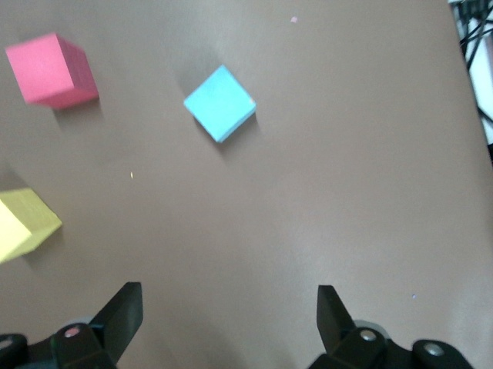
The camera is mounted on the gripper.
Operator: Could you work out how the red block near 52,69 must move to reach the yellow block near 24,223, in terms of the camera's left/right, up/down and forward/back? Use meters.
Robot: left by 0.051 m, then down by 0.174 m, then forward by 0.026 m
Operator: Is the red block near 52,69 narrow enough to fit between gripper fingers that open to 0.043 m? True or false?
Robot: false
